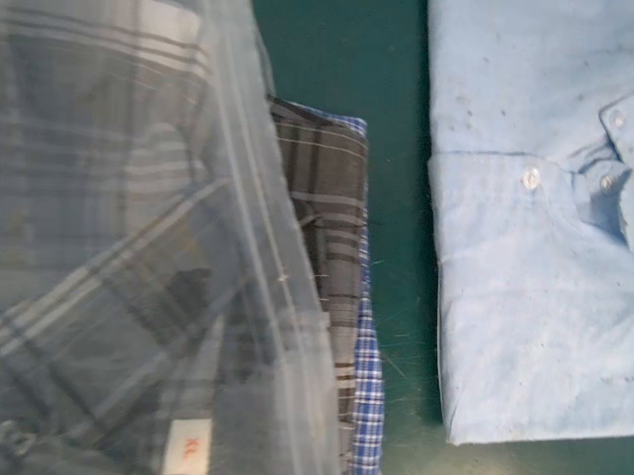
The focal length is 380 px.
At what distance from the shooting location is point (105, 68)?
0.623 ft

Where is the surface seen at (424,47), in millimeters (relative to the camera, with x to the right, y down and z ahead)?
(69, -112, 237)

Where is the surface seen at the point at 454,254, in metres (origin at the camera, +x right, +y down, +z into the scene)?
(0.075, 0.009, 0.194)

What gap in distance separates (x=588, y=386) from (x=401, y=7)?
0.805 ft

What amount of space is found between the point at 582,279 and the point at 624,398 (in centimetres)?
7.3

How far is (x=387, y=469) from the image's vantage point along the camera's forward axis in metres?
0.187

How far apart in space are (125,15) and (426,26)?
0.534 ft

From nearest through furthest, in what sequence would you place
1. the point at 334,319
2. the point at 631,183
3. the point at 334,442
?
the point at 334,442 → the point at 334,319 → the point at 631,183

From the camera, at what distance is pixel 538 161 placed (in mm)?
203

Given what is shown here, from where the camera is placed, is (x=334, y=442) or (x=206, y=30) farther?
(x=206, y=30)

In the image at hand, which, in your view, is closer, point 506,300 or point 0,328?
point 0,328

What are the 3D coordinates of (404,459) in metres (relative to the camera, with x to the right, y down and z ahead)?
(0.047, 0.111, 0.189)

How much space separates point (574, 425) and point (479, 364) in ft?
0.227

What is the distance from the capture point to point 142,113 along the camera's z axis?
0.608 ft

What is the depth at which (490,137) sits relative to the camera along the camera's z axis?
0.209 metres

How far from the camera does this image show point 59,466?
0.489ft

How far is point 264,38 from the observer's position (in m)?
0.229

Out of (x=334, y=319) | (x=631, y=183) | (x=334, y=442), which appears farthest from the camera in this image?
(x=631, y=183)

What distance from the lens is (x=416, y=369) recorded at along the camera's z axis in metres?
0.198

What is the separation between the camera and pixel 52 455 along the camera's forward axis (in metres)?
0.150

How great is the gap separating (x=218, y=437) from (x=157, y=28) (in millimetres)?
166

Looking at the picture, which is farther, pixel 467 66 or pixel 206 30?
pixel 467 66
